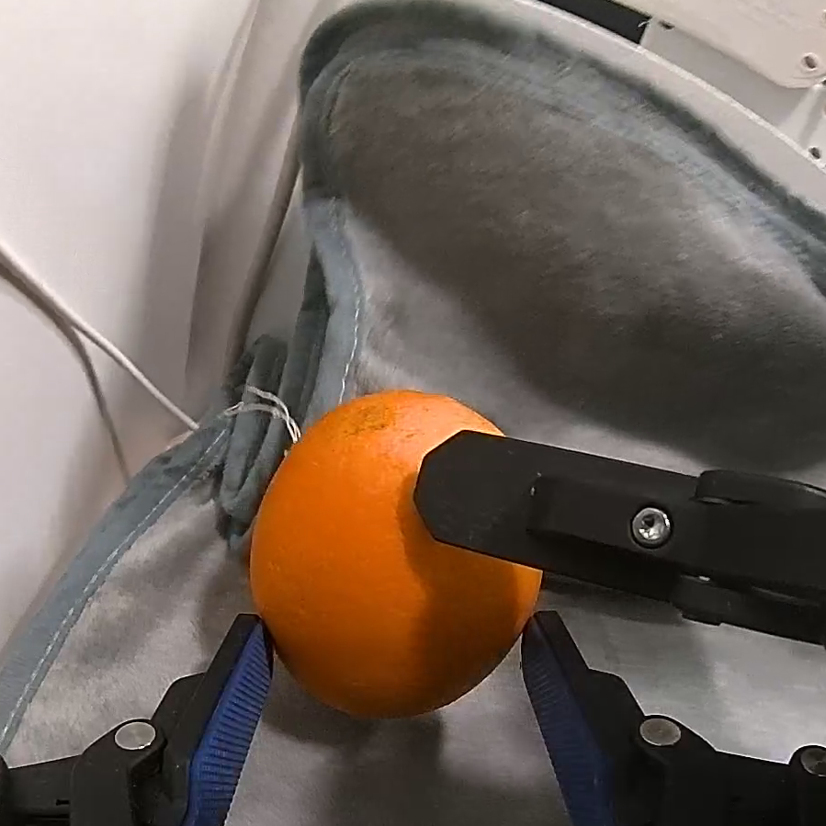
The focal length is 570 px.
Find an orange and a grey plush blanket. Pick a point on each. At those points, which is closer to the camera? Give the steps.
Orange: at (386, 620), depth ≈ 10.2 cm
Grey plush blanket: at (534, 243), depth ≈ 16.1 cm
Comparison: 10.2 < 16.1
Closer to the camera: orange
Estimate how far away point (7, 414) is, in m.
0.11
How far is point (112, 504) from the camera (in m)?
0.17
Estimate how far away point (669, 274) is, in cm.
15.6
